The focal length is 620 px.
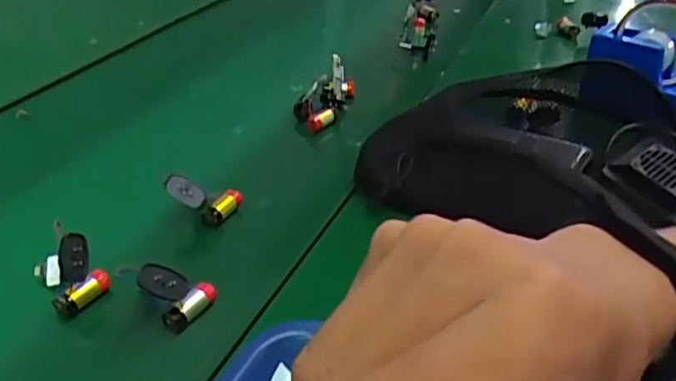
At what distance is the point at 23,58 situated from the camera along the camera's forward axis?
5.077ft

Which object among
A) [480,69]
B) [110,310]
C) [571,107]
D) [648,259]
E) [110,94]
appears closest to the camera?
[648,259]

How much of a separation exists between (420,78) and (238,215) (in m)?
0.423

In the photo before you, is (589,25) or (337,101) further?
(589,25)

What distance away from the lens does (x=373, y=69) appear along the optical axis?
0.869 meters

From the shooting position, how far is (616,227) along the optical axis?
222 mm

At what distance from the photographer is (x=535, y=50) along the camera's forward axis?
33.23 inches

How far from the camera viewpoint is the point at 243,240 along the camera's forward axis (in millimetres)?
530

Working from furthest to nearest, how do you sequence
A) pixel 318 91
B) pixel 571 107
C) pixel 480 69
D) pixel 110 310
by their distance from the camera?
pixel 480 69
pixel 318 91
pixel 571 107
pixel 110 310

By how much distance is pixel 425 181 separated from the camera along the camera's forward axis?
0.499 meters

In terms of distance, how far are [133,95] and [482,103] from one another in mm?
1291

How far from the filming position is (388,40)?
2.596ft

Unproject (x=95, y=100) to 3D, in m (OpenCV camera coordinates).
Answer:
(-0.667, -0.247, 1.686)

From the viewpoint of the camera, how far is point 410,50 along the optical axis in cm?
79.4

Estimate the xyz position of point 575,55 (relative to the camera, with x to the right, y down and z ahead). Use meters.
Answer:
(0.337, -0.190, 0.871)

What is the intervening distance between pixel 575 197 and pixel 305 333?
0.233 m

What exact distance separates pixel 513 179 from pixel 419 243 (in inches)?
13.04

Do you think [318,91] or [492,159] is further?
[318,91]

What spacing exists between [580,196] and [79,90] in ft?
4.967

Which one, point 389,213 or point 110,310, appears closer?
point 110,310

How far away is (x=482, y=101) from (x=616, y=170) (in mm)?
175

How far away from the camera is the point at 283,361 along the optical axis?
0.349m

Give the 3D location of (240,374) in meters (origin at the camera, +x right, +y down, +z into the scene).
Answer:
(-0.053, 0.100, 0.333)
